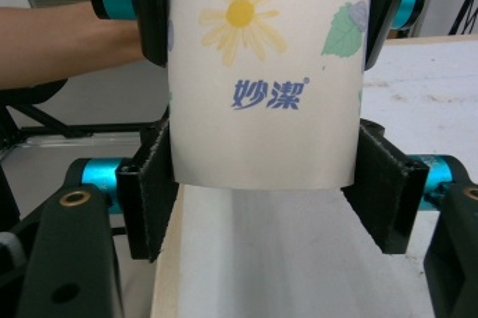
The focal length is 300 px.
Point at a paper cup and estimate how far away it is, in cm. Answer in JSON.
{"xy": [266, 47], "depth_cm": 7.6}
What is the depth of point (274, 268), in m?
0.18
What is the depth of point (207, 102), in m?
0.08
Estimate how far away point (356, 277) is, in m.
0.18
